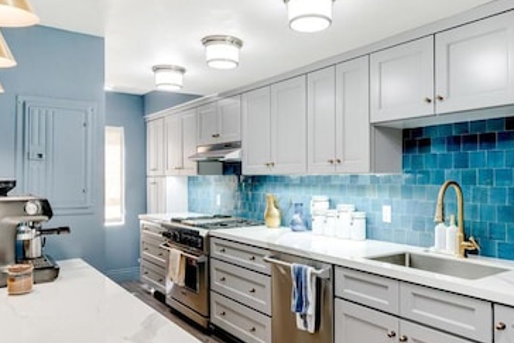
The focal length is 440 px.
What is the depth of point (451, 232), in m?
2.670
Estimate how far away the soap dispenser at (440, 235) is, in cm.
272.9
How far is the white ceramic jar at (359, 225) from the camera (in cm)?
330.5
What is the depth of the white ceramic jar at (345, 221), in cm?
338.2
